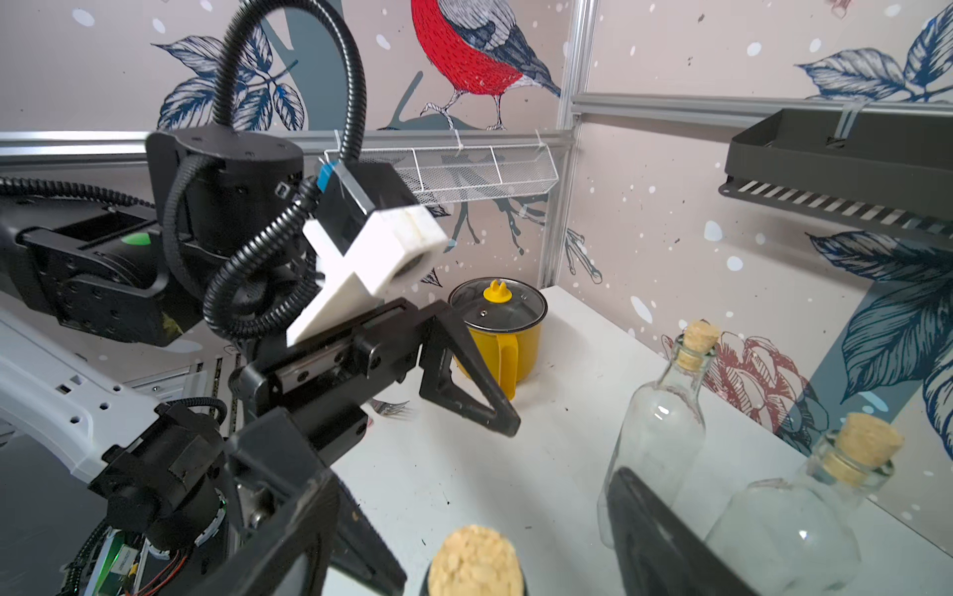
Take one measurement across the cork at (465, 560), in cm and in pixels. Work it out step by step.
Physical size ≈ 2.1 cm
Edges: (432, 560), (519, 560)
Size in the image = 519 - 432 = 87 px
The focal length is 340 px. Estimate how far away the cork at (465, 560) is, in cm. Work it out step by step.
Depth = focal length × physical size / size in the image = 340 × 2.1 / 87 = 8.2 cm
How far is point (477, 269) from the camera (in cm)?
83.9
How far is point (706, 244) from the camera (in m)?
0.591
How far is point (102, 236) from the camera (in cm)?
19.2
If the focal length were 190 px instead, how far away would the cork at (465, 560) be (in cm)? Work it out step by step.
Depth = focal length × physical size / size in the image = 190 × 2.1 / 87 = 4.6 cm
